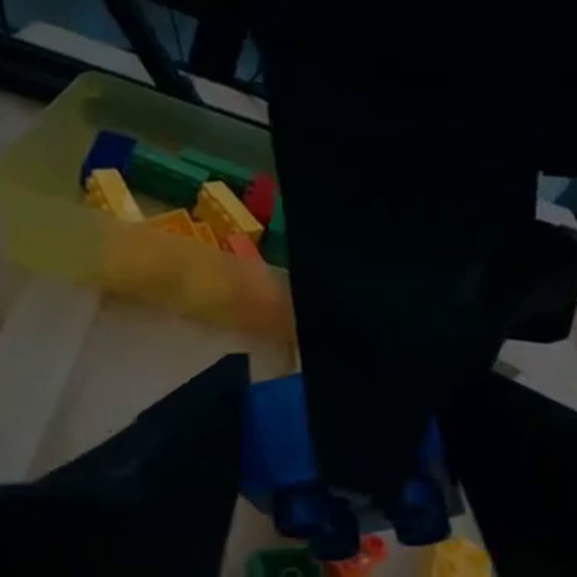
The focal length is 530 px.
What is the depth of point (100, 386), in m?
0.308
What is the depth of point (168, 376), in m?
0.329
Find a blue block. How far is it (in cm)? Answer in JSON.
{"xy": [110, 151], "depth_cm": 43.0}
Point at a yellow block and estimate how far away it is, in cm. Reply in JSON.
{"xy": [220, 208], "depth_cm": 42.4}
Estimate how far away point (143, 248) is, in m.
0.335
